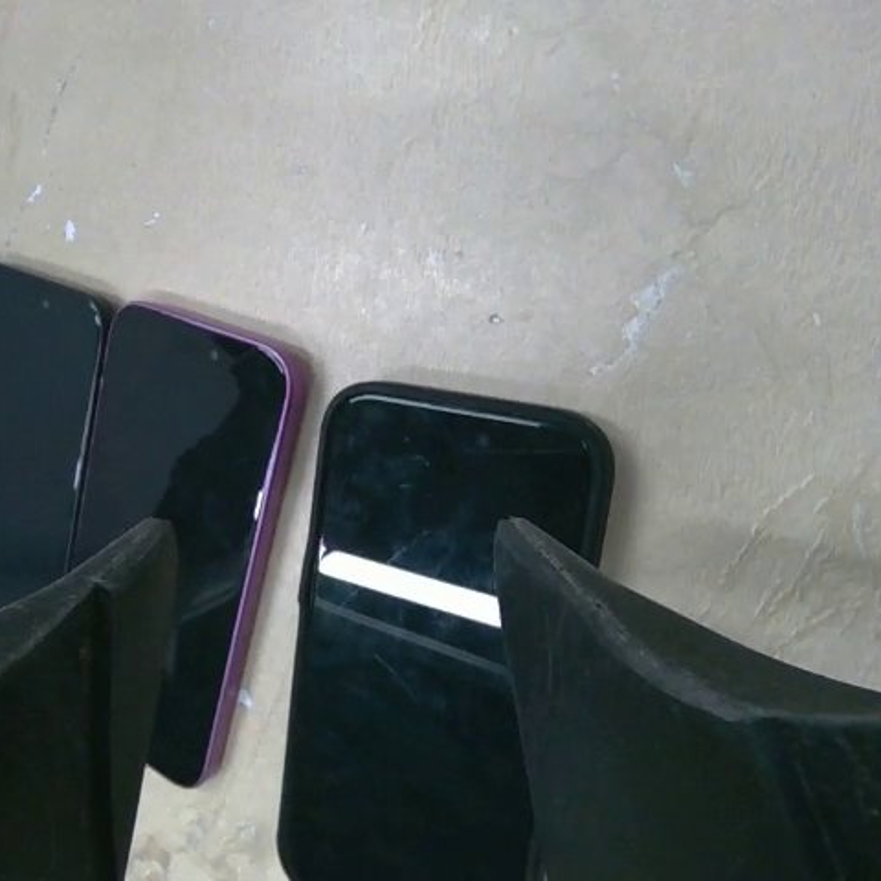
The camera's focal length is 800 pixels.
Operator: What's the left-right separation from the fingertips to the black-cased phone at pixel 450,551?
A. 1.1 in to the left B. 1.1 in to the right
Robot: B.
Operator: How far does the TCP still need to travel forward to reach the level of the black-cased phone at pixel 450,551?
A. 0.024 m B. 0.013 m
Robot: A.
